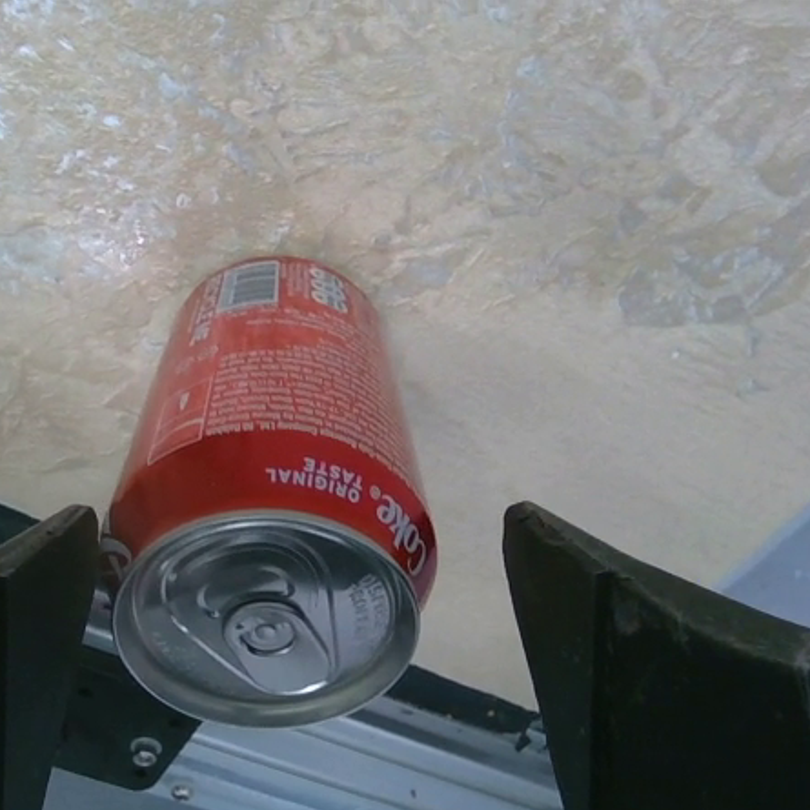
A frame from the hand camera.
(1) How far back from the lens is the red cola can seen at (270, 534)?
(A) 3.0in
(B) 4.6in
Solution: B
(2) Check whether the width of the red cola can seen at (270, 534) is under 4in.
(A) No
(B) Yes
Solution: B
